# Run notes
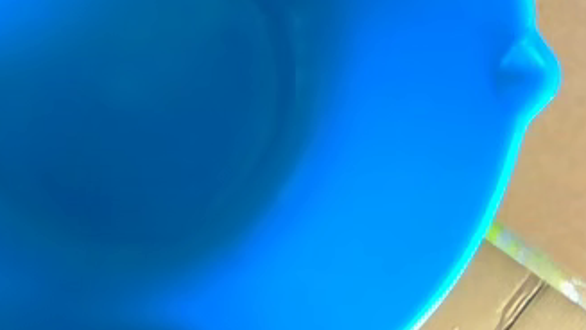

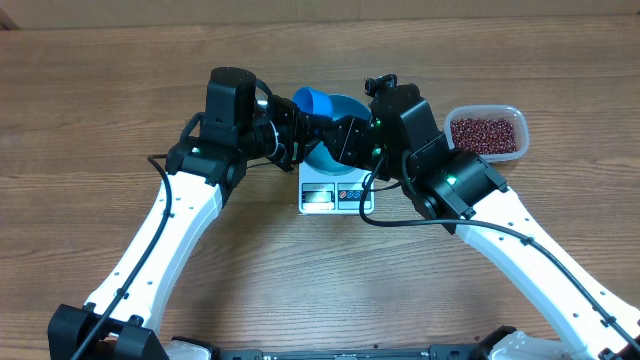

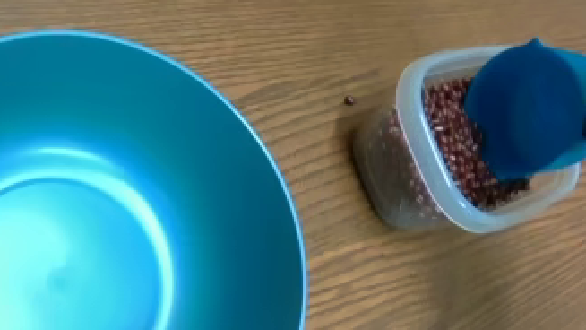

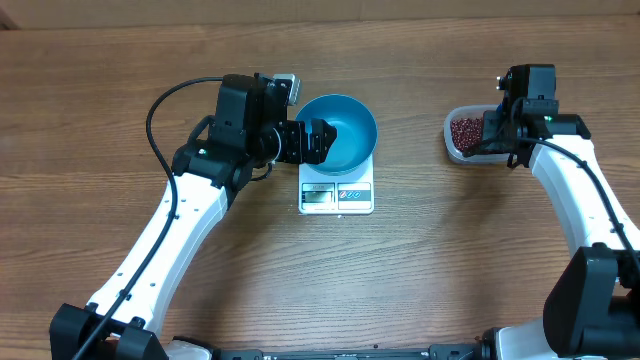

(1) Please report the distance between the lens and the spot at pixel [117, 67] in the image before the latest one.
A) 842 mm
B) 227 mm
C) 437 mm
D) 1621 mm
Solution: B
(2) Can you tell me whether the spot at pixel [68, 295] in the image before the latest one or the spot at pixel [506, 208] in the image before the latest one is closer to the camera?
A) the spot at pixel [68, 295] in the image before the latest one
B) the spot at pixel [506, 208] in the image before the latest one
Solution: A
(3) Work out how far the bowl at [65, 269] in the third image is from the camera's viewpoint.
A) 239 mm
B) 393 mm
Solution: A
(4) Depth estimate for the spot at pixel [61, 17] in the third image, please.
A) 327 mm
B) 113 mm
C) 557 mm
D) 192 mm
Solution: A
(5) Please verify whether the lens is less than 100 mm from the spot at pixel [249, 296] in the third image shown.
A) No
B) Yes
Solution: A
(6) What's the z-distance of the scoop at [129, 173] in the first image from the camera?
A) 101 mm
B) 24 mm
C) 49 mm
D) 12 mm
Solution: A
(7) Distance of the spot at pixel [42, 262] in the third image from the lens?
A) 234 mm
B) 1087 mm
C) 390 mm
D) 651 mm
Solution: A
